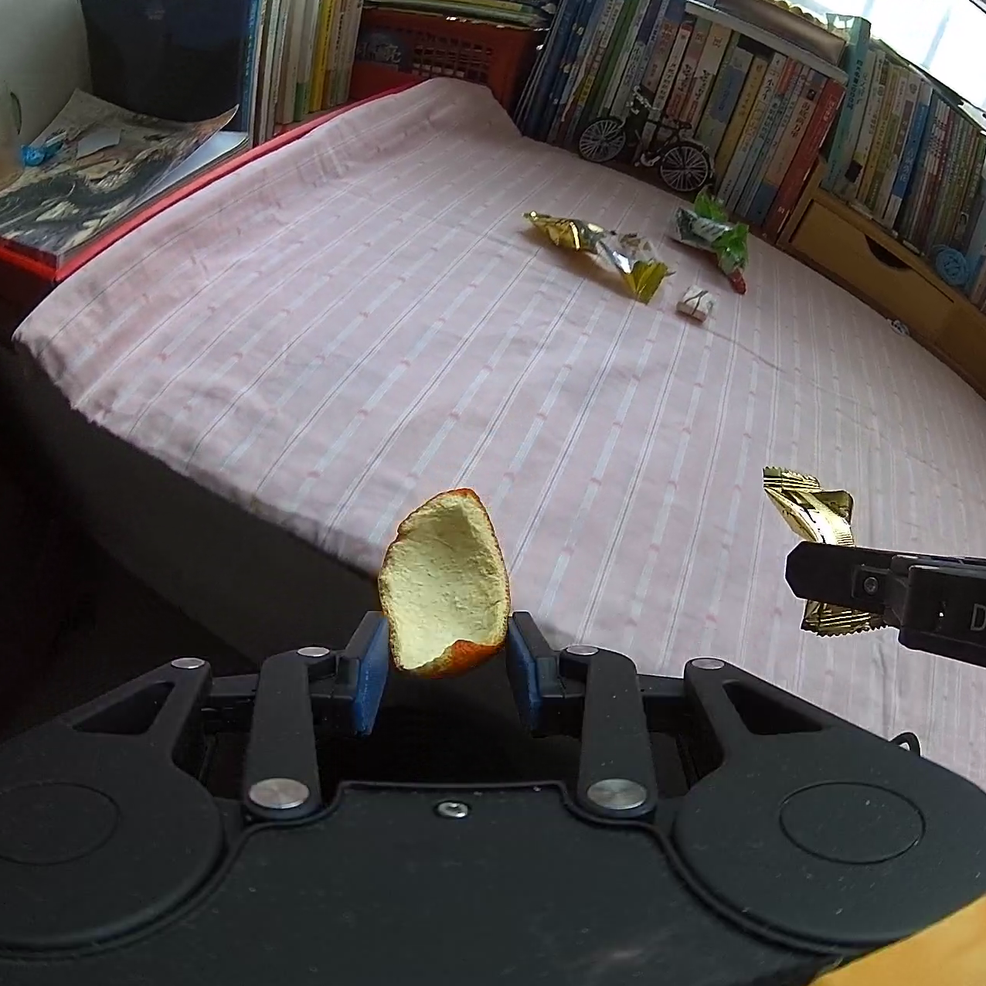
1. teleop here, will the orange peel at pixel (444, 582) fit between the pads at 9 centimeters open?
Yes.
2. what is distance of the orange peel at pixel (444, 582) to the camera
Looks like 16.6 centimeters.
